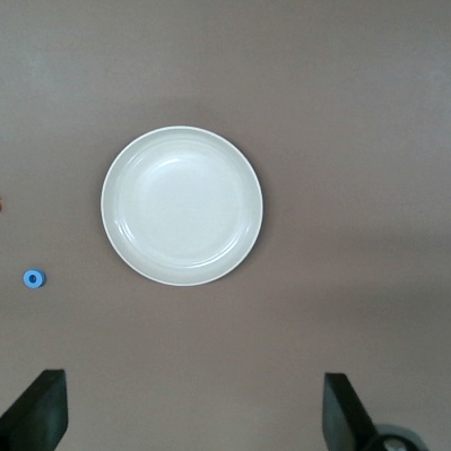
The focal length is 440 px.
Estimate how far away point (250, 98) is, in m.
0.533
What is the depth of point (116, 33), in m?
0.522
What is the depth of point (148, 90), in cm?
53.4
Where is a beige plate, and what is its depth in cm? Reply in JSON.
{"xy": [183, 206], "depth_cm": 55.4}
